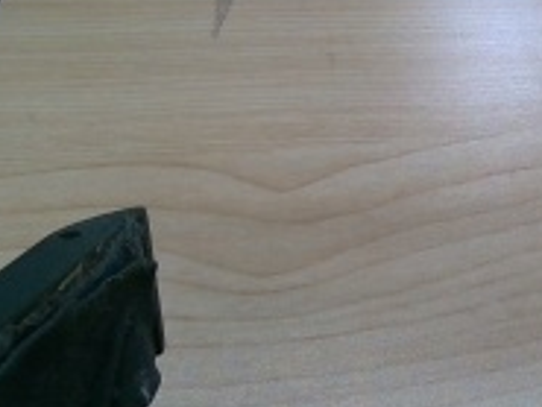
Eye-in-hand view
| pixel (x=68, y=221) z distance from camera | 16.0 centimeters |
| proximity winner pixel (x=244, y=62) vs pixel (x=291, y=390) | pixel (x=291, y=390) |
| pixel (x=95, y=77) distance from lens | 19.7 centimeters |
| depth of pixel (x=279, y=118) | 17.7 centimeters |
